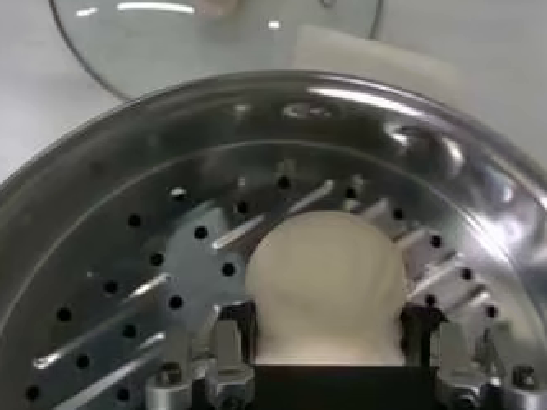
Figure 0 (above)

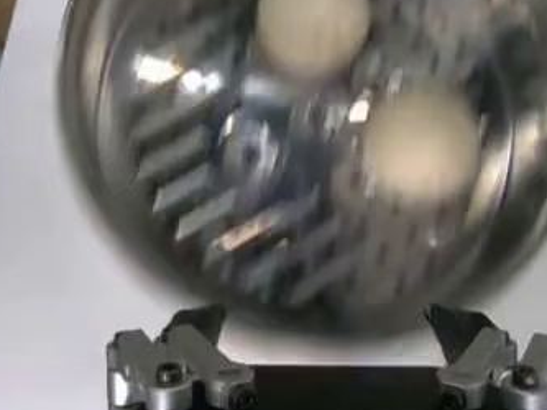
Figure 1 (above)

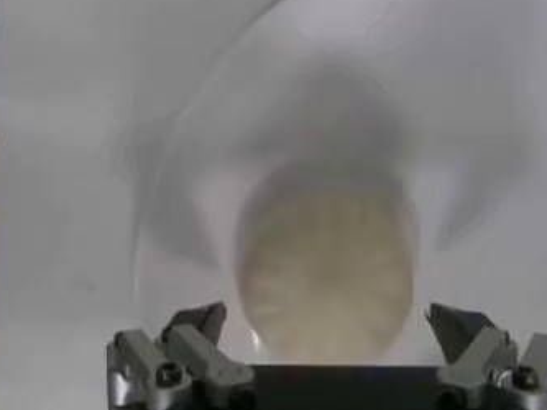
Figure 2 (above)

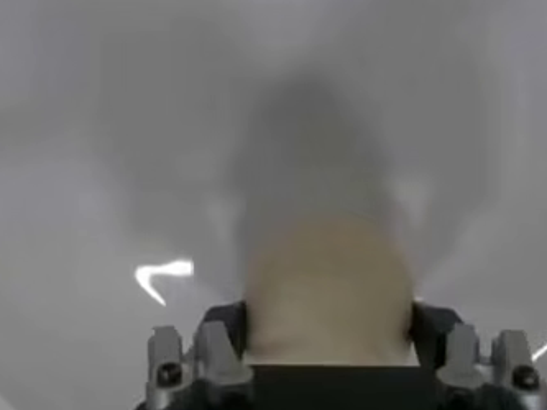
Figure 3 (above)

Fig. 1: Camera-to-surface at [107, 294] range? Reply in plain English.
The surface at [107, 294] lies at roughly 0.479 m from the camera.

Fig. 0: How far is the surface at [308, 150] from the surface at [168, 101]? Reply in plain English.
The 3D distance between the surface at [308, 150] and the surface at [168, 101] comes to 0.072 m.

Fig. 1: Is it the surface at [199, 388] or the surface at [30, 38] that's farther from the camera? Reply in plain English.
Between the surface at [199, 388] and the surface at [30, 38], the greater distance from the camera belongs to the surface at [30, 38].

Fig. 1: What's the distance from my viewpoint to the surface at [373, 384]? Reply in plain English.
From where the picture was taken, the surface at [373, 384] is about 0.158 m away.

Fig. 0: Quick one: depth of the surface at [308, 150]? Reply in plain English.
The distance from the camera to the surface at [308, 150] is 0.271 m.

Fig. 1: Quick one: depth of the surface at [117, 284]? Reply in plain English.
The distance from the camera to the surface at [117, 284] is 0.481 m.

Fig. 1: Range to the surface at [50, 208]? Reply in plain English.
Measured from the camera, the surface at [50, 208] is 0.486 m away.

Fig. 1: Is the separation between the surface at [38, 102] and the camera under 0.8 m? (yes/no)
Yes.

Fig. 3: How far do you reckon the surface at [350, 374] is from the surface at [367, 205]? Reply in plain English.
The actual distance between the surface at [350, 374] and the surface at [367, 205] is close to 0.098 m.

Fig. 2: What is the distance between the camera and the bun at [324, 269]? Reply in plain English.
The bun at [324, 269] has a depth from the camera of 0.252 m.

